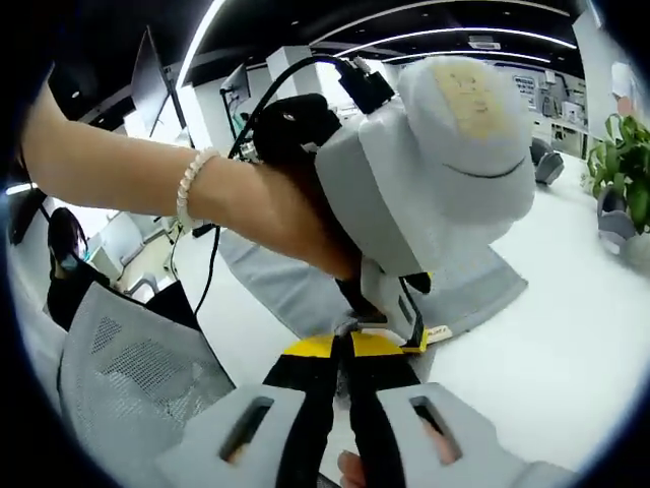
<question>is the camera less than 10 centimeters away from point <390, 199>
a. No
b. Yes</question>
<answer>b</answer>
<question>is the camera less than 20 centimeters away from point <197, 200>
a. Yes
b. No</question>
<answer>a</answer>
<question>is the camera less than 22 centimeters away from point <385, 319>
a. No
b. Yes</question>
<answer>b</answer>
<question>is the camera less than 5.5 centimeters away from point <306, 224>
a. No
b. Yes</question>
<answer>a</answer>
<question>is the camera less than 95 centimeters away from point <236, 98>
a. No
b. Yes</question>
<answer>a</answer>
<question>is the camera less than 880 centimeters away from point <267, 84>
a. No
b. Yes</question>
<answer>b</answer>
